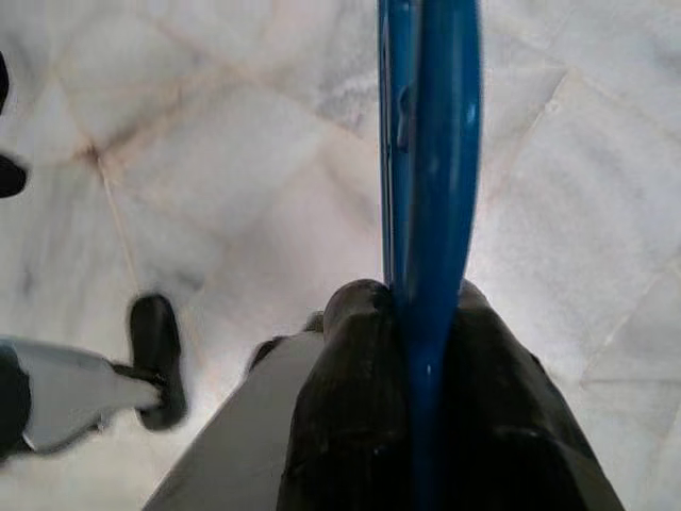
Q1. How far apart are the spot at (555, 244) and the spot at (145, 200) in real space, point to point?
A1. 64.4 cm

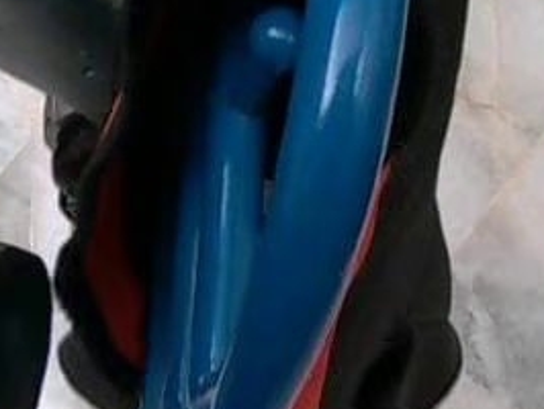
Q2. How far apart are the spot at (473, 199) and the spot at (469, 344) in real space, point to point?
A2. 17.4 cm

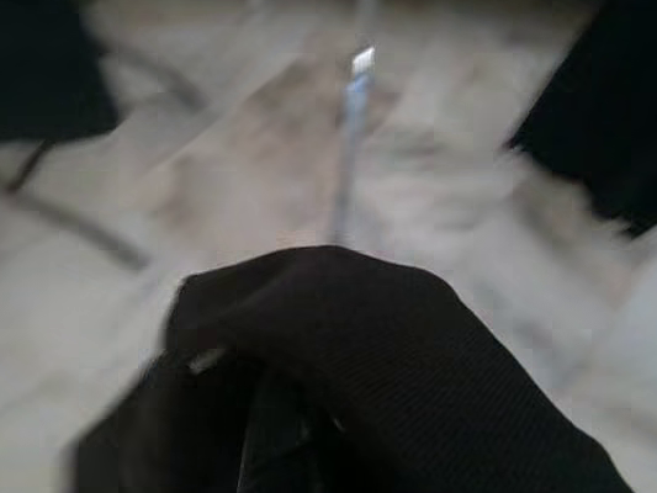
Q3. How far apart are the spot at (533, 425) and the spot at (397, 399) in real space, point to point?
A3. 1.7 cm

